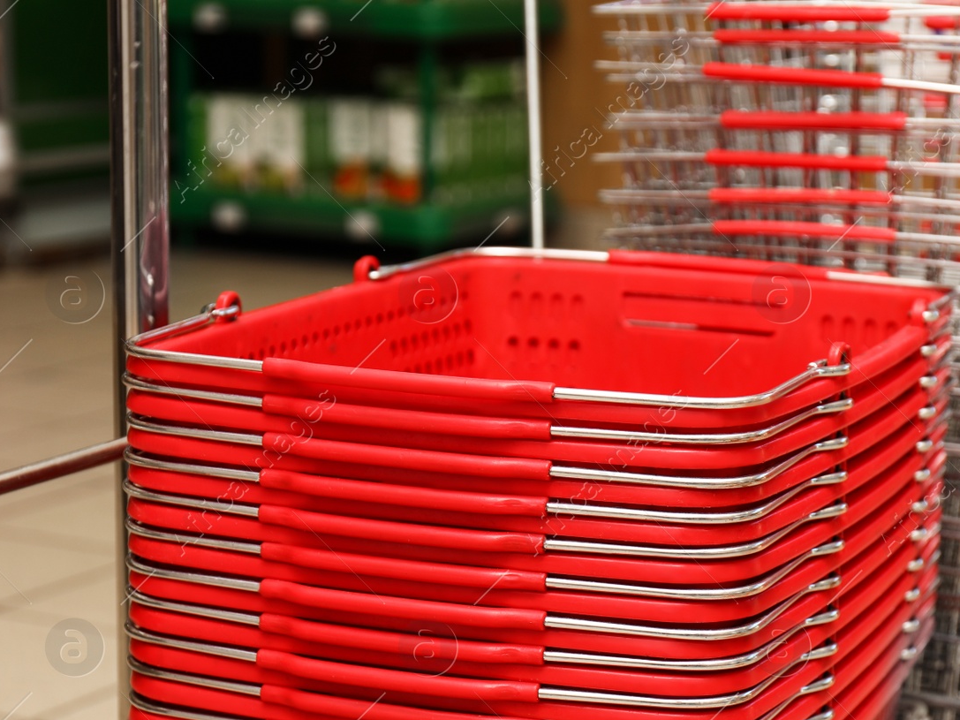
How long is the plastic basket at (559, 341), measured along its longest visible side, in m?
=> 0.48 meters
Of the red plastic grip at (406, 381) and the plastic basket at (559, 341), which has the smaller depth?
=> the red plastic grip
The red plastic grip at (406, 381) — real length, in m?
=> 0.14 meters
